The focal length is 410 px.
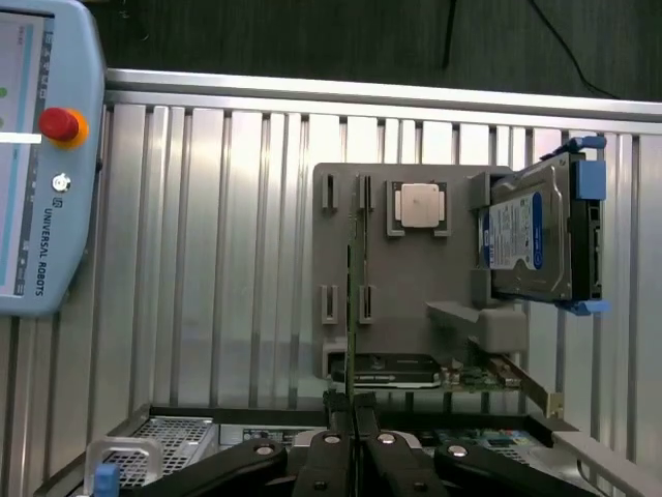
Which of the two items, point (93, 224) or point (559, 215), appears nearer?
point (559, 215)

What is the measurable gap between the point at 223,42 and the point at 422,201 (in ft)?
3.72

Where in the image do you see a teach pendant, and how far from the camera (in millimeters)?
[42,155], 370 millimeters

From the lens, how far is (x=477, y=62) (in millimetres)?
1315

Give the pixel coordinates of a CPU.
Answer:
(418, 203)

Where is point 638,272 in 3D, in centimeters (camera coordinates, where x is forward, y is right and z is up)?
(43.4, 33.3, -2.1)

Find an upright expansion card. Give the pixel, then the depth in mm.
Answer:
[414, 368], 348 mm

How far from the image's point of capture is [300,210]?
417 mm

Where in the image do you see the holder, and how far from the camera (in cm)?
[414, 291], 41.3 cm

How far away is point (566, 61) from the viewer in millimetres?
1339

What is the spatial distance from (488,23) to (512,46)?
0.356 feet

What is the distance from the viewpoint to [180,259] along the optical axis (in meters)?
0.41

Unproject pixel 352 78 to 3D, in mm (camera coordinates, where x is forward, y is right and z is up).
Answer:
(1281, 70, 552)

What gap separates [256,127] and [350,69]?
3.225ft

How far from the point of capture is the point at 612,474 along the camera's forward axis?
292mm

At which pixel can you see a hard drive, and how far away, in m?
(533,232), 0.312 m

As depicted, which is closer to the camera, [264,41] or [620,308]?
[620,308]

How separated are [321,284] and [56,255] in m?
0.24

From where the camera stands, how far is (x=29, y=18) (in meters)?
0.38

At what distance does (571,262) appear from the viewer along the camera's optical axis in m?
0.27

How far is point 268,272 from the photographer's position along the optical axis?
0.41 metres

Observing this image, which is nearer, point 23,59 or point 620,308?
point 23,59
